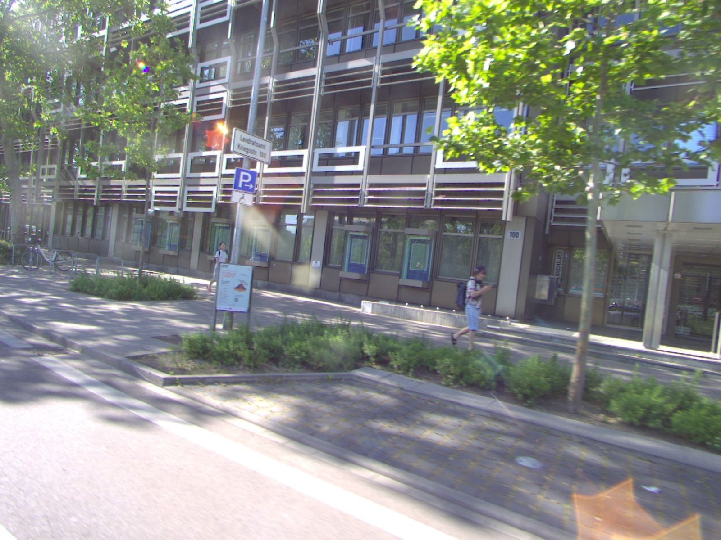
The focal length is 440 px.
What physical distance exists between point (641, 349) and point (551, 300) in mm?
5421

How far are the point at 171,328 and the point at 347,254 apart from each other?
370 inches

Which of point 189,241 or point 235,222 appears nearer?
point 235,222

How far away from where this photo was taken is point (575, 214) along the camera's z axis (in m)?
14.3

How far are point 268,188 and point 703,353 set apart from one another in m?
15.2

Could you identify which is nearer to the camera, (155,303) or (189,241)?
(155,303)

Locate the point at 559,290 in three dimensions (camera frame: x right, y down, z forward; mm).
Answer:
(7078, 711, 15894)

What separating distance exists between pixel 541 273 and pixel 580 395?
9.32 meters

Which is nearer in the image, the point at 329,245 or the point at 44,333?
the point at 44,333

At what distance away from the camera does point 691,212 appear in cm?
884

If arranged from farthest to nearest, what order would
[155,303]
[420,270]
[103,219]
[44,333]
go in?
[103,219] > [420,270] > [155,303] > [44,333]

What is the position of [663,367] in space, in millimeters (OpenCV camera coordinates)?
(6287, 1946, 9230)

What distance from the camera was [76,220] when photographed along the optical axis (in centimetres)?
2843

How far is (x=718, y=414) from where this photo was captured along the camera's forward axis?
17.0 ft

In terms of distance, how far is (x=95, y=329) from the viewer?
740 cm

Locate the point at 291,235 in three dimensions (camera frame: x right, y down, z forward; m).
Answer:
(-2.90, -1.38, 18.72)

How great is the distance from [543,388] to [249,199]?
607cm

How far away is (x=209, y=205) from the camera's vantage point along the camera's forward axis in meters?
21.4

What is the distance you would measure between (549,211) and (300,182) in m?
8.88

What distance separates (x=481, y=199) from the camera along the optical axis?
43.5ft

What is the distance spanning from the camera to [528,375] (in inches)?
238

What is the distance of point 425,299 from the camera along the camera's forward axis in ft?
49.7

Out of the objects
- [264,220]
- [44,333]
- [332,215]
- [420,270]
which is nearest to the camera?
[44,333]
